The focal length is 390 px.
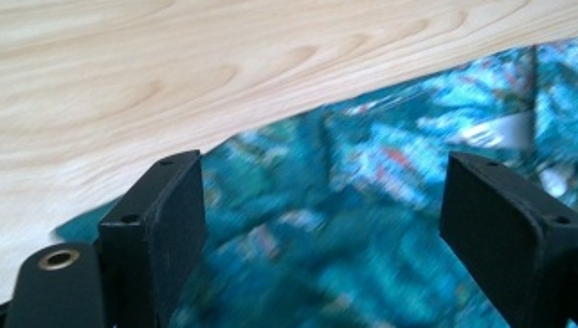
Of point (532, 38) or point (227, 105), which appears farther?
point (532, 38)

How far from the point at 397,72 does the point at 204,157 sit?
0.129 m

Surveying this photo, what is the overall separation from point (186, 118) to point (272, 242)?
84mm

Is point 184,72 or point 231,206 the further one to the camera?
point 184,72

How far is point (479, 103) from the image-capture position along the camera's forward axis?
8.06 inches

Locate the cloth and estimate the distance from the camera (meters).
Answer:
(370, 265), 0.151 meters

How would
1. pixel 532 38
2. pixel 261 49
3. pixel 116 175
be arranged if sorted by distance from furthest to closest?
pixel 532 38 > pixel 261 49 > pixel 116 175

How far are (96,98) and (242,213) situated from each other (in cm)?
10.2

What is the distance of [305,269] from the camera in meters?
0.146

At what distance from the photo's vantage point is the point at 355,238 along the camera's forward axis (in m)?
0.154

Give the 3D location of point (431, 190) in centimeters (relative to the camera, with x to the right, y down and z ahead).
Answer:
(6.2, 1.1, 17.2)

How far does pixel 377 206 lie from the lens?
0.532ft

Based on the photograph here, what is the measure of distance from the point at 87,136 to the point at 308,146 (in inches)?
4.16

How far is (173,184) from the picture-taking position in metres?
0.084

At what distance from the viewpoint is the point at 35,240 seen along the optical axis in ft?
0.518

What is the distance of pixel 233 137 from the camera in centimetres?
17.7

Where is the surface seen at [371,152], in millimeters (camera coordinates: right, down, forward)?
(37, -5, 177)

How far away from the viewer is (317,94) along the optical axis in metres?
0.215
